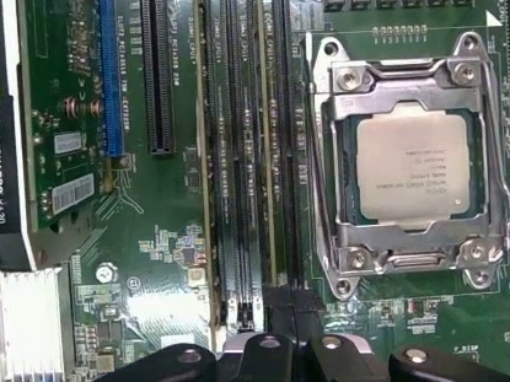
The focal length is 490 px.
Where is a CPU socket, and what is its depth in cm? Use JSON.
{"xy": [408, 165], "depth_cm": 18.7}
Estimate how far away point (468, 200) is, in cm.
18.8
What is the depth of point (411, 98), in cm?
18.7
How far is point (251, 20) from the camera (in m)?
0.190
